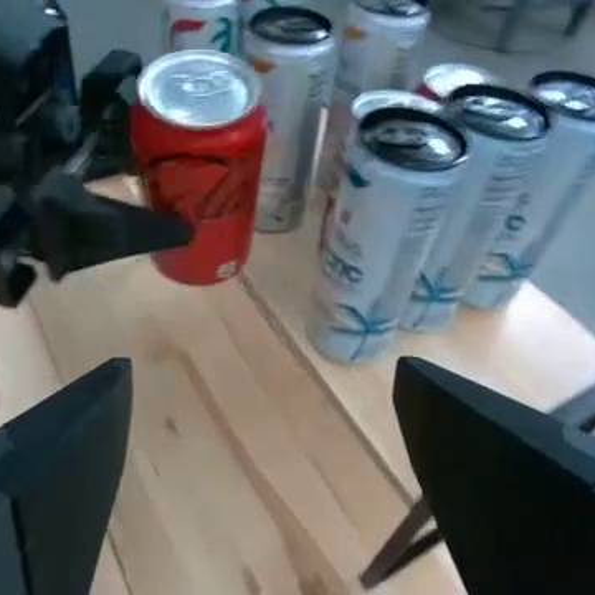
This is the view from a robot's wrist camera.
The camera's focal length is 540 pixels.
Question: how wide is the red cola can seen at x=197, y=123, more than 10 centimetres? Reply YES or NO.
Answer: NO

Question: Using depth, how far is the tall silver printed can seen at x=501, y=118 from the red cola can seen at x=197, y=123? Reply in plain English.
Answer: They're about 15.5 centimetres apart.

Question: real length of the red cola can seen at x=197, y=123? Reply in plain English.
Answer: Probably 12.5 centimetres.

